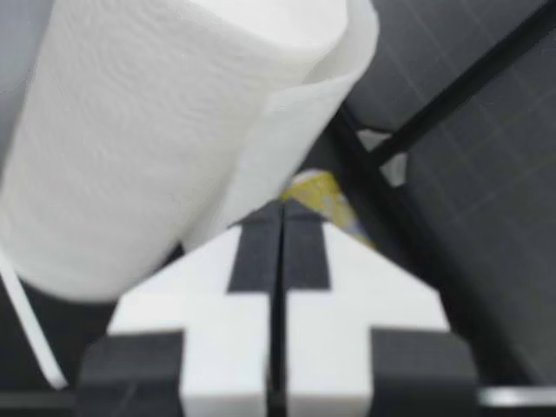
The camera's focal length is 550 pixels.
How much distance separates the camera from pixel (x=364, y=82)?
708 mm
Measure the straight-line distance from pixel (x=14, y=122) to pixel (x=364, y=82).
425 mm
Depth reading at pixel (x=30, y=58)?
495 mm
How far back from the lens is pixel (x=485, y=369)?
599 mm
Depth ordering question: pixel (x=389, y=168) in front of pixel (x=14, y=122) relative to the camera?
No
From the camera, how far is pixel (x=104, y=322)?
404 mm
Give me the depth of pixel (x=451, y=318).
612 mm
How much is the distance from pixel (x=30, y=58) to pixel (x=389, y=168)?
414 mm
